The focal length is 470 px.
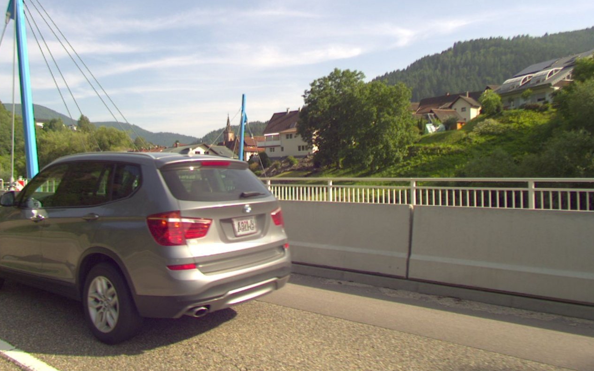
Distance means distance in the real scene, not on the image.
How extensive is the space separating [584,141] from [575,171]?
250cm

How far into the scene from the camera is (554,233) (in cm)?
525

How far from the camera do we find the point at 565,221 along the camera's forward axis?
5.25 meters

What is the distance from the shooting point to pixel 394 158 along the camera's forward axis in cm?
7481

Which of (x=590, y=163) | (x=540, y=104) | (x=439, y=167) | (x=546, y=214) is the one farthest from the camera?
(x=540, y=104)

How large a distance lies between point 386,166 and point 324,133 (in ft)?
37.1

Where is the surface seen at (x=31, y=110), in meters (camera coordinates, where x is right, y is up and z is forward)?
(-17.43, 4.77, 28.50)

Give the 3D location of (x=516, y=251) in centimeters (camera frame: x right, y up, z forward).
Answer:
(236, -68, 550)

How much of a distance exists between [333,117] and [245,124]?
17.5 metres

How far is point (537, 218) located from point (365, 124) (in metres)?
67.4

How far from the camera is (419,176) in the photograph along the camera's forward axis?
2678 inches

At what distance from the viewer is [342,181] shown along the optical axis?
7991 cm

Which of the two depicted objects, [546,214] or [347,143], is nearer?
[546,214]

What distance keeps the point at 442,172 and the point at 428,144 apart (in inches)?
535

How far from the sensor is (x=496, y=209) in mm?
5626

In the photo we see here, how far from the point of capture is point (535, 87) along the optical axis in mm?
81142

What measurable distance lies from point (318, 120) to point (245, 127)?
48.4ft

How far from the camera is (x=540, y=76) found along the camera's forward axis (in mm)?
82955

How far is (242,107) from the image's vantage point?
68375 millimetres

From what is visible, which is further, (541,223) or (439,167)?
(439,167)

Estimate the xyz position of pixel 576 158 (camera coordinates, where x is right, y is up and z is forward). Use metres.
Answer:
(22.22, 2.21, 40.95)

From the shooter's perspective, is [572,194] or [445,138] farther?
[445,138]

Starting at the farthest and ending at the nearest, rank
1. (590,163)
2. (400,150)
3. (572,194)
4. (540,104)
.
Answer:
(540,104) > (400,150) > (590,163) > (572,194)
